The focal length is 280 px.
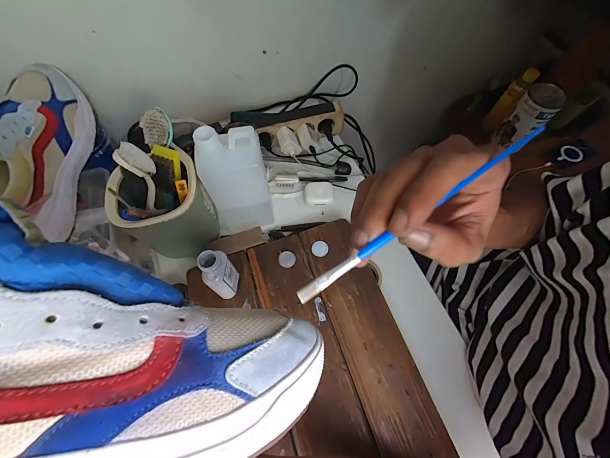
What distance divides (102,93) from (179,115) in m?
0.134

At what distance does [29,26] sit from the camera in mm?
411

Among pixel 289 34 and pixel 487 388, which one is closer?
pixel 487 388

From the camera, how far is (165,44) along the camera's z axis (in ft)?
1.569

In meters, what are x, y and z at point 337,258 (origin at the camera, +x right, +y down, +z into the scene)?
(0.053, 0.048, 0.460)

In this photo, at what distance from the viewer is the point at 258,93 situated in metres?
0.644

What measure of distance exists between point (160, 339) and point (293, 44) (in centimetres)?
58.2

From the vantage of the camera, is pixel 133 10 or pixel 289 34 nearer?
pixel 133 10

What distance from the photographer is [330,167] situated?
56.5 cm

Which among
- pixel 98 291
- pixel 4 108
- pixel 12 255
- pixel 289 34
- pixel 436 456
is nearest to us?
pixel 12 255

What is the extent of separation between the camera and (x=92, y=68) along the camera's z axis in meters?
0.473

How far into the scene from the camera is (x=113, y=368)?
123mm

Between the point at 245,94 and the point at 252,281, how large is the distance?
42.5 cm

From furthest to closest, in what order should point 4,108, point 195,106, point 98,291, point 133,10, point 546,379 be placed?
1. point 195,106
2. point 133,10
3. point 4,108
4. point 546,379
5. point 98,291

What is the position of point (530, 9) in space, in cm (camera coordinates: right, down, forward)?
(53.6, -52.0, 67.0)

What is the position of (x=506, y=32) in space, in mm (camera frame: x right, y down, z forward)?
(529, -517, 741)

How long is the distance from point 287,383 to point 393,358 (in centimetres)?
28.2

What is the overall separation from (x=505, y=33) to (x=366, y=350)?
887 millimetres

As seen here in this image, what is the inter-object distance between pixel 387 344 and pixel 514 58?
0.918 meters

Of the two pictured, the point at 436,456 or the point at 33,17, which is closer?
the point at 436,456

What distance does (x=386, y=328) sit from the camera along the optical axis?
16.20 inches

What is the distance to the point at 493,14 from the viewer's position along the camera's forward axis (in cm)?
69.0

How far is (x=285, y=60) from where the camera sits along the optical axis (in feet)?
1.913
